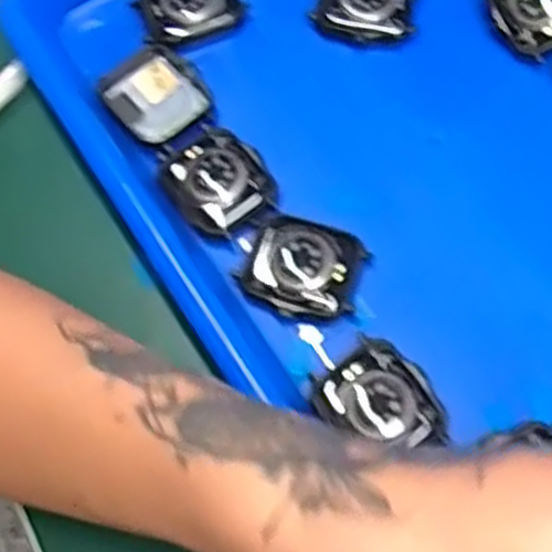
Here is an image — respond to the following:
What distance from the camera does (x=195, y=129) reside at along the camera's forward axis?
0.359 meters

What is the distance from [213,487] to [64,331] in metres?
0.070

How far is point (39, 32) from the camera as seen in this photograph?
1.270 feet

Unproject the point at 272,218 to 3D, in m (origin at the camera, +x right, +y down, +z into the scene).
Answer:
(-0.001, -0.024, 0.345)

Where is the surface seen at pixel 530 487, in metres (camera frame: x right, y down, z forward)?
(0.057, 0.046, 0.195)

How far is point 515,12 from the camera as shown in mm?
360

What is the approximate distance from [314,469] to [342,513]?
0.015 meters

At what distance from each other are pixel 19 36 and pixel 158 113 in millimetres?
75

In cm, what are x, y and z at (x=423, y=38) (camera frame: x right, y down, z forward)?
(6.6, -10.7, 37.4)

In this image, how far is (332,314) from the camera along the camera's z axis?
0.329m

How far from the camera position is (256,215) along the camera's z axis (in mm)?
346

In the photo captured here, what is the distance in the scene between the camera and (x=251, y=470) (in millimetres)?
221

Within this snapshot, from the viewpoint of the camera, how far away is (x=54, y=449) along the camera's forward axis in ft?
0.819

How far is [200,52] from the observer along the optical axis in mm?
382

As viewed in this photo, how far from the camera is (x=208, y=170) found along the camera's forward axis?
347 mm
